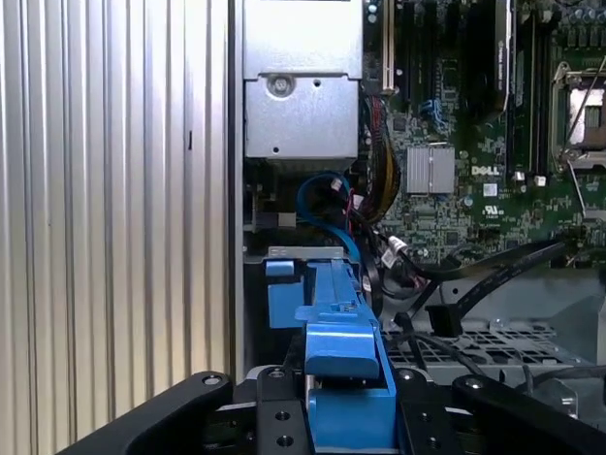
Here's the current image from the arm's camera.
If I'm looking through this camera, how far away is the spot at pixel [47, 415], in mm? 383 mm
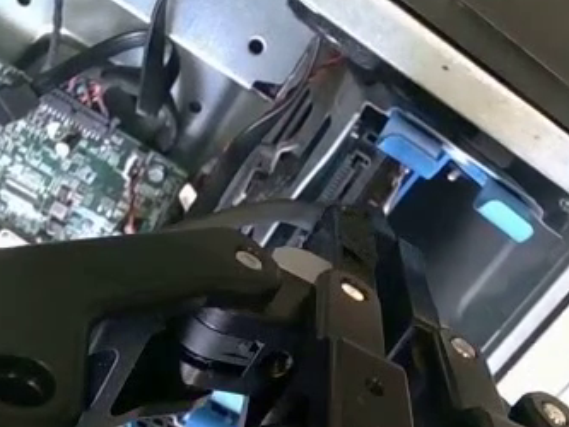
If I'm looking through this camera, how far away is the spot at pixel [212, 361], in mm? 107 mm
